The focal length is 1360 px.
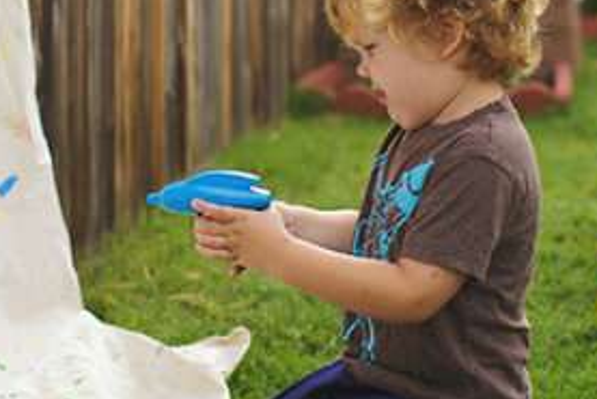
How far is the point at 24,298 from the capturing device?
116 inches

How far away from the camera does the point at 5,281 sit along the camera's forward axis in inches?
114

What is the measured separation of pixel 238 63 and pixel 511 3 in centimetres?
300

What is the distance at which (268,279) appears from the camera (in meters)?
3.48

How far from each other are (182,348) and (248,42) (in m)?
2.45

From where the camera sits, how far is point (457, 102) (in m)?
2.20

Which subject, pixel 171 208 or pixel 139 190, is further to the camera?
pixel 139 190

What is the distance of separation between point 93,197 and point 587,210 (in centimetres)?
151

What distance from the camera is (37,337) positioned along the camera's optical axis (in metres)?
2.90

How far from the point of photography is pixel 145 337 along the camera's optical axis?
2.95 metres

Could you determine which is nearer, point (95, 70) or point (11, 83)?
point (11, 83)

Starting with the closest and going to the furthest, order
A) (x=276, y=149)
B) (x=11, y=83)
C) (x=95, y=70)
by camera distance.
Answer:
(x=11, y=83) < (x=95, y=70) < (x=276, y=149)

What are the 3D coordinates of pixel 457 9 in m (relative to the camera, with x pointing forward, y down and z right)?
(2.12, -0.30, 0.25)

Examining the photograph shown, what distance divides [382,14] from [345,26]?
107 millimetres

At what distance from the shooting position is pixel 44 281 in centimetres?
298

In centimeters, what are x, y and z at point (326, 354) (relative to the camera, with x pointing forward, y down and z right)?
(297, 34, 6)

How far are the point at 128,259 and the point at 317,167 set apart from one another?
124 centimetres

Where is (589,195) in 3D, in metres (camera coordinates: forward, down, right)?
(4.38, -0.01, 0.93)

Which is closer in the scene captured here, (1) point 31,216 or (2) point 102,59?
(1) point 31,216

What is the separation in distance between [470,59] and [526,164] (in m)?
0.19

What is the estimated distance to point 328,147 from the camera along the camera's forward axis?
5.00 meters

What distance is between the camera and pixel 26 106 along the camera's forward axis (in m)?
2.92

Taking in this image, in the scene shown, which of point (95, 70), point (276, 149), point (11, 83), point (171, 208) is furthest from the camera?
point (276, 149)
